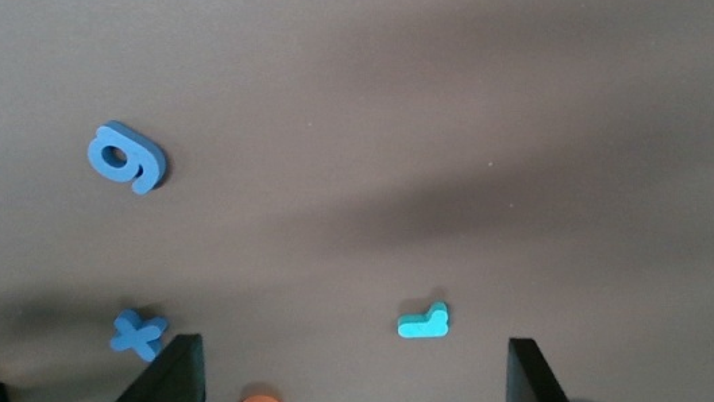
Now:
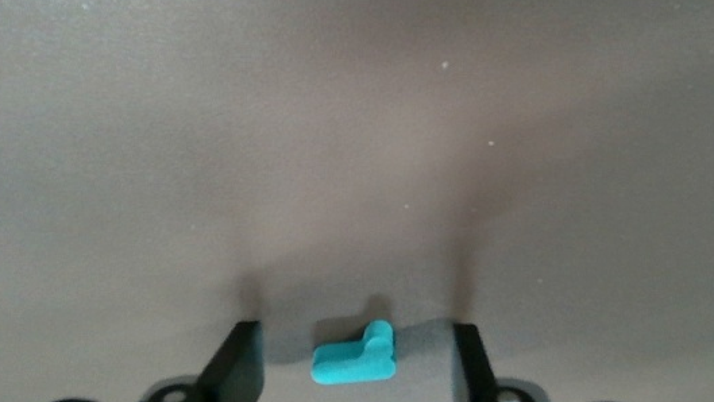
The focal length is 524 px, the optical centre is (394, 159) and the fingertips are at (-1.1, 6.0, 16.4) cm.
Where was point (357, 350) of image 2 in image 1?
[425, 317]
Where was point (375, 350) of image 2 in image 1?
[436, 318]
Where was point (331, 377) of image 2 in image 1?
[408, 332]
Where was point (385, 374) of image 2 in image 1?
[441, 333]
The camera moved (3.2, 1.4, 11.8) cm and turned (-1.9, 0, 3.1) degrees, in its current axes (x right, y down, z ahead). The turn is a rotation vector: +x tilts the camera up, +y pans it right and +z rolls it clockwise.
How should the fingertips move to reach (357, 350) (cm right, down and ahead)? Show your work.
Same point in image 1: (425, 317)
Lens distortion: small
Without the rotation = (425, 317) rotated by (1.9, 0, -3.1) degrees = (433, 296)
Disparity in x = 433 - 357 = 76 px
Pixels from centre = 433 - 394 = 39 px
Depth = (focal length * move right - pixels from centre * move ahead) / disparity = (524 * 3.2 - 39 * 11.8) / 76 = (1676.8 - 460.2) / 76 = 1216.6 / 76 = 16.0 cm
Right of the camera = (x - centre x) * depth / focal length = (357 - 394) * 16.0 / 524 = -1.1 cm
Down from the camera = (y - centre y) * depth / focal length = (350 - 159) * 16.0 / 524 = 5.8 cm
Offset = (right, down, depth) - fingertips = (-1.1, 5.8, 16.0) - (-1.1, 6.0, 16.4) = (0.0, -0.2, -0.4) cm
Would closing now pinch that exact spot? yes
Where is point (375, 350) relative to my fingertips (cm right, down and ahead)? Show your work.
Same point in image 1: (436, 318)
Lens distortion: small
Without the rotation = (436, 318) rotated by (1.9, 0, -3.1) degrees = (444, 297)
Disparity in x = 444 - 375 = 69 px
Pixels from centre = 444 - 394 = 50 px
Depth = (focal length * move right - pixels from centre * move ahead) / disparity = (524 * 3.2 - 50 * 11.8) / 69 = (1676.8 - 590) / 69 = 1086.8 / 69 = 15.8 cm
Right of the camera = (x - centre x) * depth / focal length = (375 - 394) * 15.8 / 524 = -0.6 cm
Down from the camera = (y - centre y) * depth / focal length = (350 - 159) * 15.8 / 524 = 5.8 cm
Offset = (right, down, depth) - fingertips = (-0.6, 5.8, 15.8) - (-1.1, 6.0, 16.4) = (0.5, -0.2, -0.6) cm
Would closing now pinch that exact spot? yes
